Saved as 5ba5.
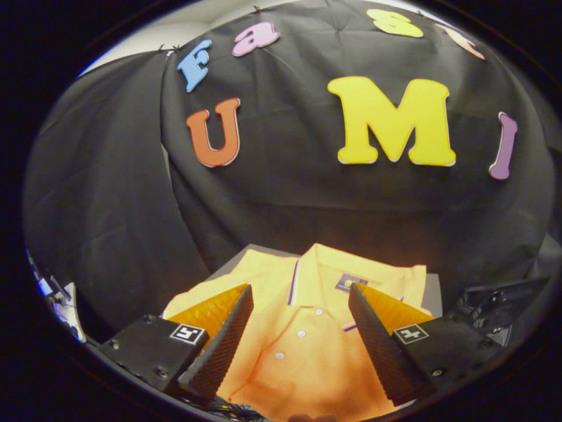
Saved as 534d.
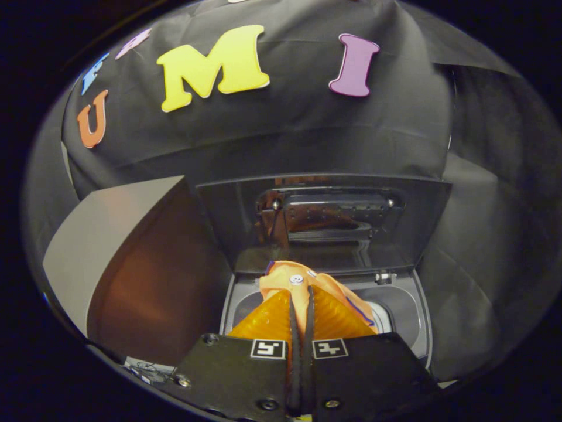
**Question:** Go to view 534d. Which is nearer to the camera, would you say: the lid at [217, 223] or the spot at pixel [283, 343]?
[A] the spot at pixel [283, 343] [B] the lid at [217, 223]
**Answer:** A

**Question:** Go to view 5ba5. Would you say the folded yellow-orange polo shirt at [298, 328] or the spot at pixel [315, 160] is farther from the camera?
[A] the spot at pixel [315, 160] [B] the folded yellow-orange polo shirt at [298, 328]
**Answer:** A

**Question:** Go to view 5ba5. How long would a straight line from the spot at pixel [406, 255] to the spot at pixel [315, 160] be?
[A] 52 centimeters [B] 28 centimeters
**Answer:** A

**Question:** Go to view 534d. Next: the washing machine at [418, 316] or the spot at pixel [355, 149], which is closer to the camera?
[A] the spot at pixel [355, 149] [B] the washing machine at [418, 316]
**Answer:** B

